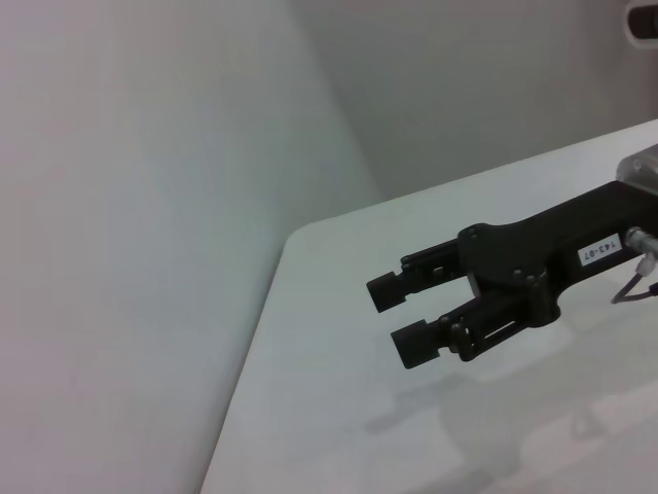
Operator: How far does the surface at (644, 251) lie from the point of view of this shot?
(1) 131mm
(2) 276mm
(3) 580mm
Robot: (2)
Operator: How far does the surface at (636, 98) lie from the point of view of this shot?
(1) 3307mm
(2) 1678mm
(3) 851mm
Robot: (3)
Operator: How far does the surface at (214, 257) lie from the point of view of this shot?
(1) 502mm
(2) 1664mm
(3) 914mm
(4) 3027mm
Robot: (1)
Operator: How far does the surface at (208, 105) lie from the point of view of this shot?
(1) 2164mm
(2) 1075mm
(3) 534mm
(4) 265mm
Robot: (3)
